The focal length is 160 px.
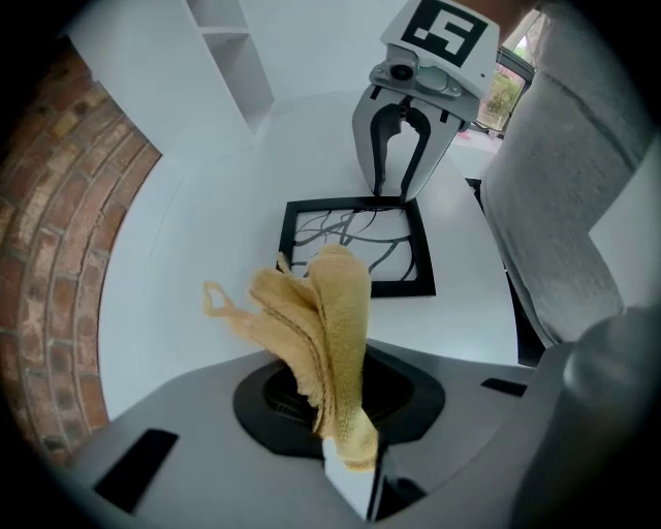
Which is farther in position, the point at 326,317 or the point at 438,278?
the point at 438,278

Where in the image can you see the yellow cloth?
(320, 331)

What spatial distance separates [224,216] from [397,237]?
0.231 m

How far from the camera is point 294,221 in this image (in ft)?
0.558

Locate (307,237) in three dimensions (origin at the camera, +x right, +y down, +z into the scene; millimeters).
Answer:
(-25, -28, 163)

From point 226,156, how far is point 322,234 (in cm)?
32.1

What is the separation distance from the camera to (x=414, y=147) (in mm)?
206

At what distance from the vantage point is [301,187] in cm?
19.3

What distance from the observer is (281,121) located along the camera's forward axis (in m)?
0.292

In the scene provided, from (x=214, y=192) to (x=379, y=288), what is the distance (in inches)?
11.89

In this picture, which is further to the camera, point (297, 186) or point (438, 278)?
point (297, 186)

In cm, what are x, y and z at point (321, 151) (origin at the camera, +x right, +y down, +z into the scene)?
(-1.5, -18.1, 22.0)

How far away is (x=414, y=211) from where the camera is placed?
15.7 centimetres

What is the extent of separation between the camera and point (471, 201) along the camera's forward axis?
0.162m

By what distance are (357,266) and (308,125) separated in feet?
1.135

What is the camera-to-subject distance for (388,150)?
20.6 cm

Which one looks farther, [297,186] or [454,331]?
[297,186]

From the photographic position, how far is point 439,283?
5.27 inches
